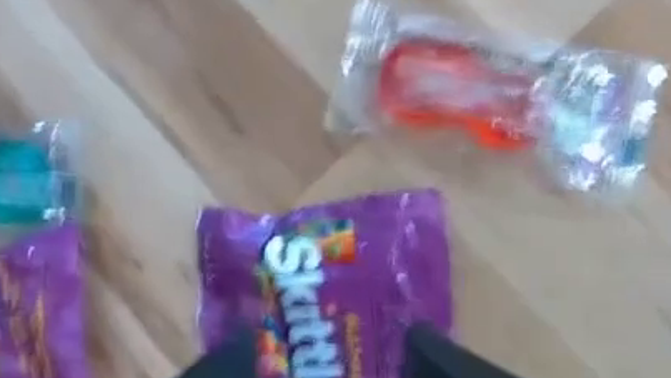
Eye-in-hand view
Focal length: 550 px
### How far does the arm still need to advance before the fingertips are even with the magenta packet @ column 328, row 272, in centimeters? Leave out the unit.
4.3

